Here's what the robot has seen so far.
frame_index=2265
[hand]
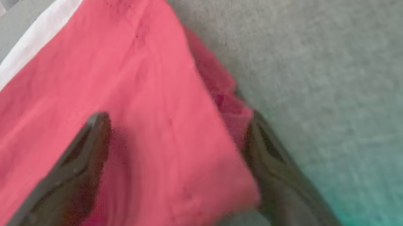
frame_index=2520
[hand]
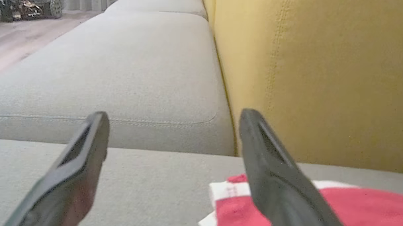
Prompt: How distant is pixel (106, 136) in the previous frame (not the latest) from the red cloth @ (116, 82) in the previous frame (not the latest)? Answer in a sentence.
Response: The segment joining the red cloth @ (116, 82) in the previous frame (not the latest) and pixel (106, 136) in the previous frame (not the latest) has a length of 0.027 m.

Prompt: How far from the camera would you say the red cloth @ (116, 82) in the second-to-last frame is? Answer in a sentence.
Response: The red cloth @ (116, 82) in the second-to-last frame sits 0.118 m from the camera.

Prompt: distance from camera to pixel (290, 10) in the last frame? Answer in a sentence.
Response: Relative to the camera, pixel (290, 10) in the last frame sits at a depth of 0.469 m.

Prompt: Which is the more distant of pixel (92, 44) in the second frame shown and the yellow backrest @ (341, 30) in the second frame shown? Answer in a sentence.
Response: As for pixel (92, 44) in the second frame shown and the yellow backrest @ (341, 30) in the second frame shown, the farther away is pixel (92, 44) in the second frame shown.

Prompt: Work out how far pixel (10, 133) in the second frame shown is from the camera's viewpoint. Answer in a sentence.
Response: Along the camera's viewing axis, pixel (10, 133) in the second frame shown is 0.572 m out.

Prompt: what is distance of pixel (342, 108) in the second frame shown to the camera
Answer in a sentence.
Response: The range from the camera to pixel (342, 108) in the second frame shown is 0.515 m.

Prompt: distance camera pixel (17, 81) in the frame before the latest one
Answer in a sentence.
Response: Seen from the camera, pixel (17, 81) in the frame before the latest one lies at a depth of 0.150 m.

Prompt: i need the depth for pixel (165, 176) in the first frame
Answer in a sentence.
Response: Pixel (165, 176) in the first frame has a depth from the camera of 0.089 m.

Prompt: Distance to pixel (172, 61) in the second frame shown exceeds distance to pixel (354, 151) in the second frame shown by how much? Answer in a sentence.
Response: The distance from the camera to pixel (172, 61) in the second frame shown exceeds that to pixel (354, 151) in the second frame shown by 0.270 m.

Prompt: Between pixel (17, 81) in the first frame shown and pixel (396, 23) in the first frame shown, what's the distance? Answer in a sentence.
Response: Taking depth into account, pixel (17, 81) in the first frame shown and pixel (396, 23) in the first frame shown are 0.153 m apart.

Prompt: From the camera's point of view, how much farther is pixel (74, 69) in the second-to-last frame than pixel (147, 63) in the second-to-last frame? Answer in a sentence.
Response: Relative to pixel (147, 63) in the second-to-last frame, pixel (74, 69) in the second-to-last frame is further back by 0.026 m.

